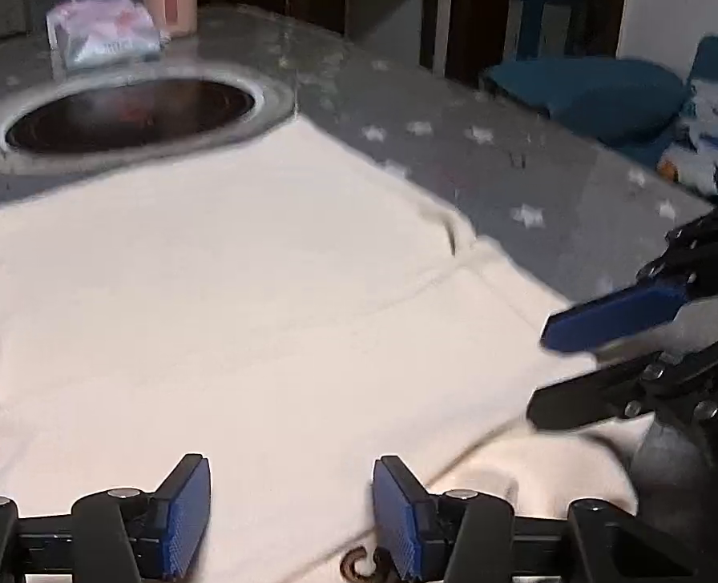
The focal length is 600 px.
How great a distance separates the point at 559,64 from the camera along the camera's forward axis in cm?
137.5

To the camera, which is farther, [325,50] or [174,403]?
[325,50]

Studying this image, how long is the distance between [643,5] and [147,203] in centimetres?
199.9

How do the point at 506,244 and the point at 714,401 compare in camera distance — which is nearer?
the point at 714,401

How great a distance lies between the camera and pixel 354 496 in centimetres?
16.7

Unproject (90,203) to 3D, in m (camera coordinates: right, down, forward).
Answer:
(-0.158, -0.054, 0.328)

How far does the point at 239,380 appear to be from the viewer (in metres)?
0.20

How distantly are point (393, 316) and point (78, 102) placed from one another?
1.533ft

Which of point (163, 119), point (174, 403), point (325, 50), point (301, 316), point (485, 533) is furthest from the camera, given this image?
point (325, 50)

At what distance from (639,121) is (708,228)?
4.632 ft

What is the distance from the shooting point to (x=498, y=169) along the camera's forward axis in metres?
0.43

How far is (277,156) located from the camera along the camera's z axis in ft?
1.28

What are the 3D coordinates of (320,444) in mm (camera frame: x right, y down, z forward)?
(-11, 48, 182)

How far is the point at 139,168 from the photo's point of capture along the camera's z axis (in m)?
0.37

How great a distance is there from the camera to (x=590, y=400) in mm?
178

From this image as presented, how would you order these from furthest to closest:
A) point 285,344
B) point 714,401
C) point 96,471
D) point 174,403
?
point 285,344
point 174,403
point 96,471
point 714,401

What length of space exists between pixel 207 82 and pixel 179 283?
1.293ft

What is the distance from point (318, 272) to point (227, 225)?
0.216 feet

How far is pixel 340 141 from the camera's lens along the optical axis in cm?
44.7

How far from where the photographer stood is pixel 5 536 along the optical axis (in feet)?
0.24

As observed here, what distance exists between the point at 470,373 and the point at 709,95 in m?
1.65

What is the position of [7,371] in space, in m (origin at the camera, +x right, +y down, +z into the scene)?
(-0.141, 0.031, 0.209)

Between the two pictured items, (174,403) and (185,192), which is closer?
(174,403)
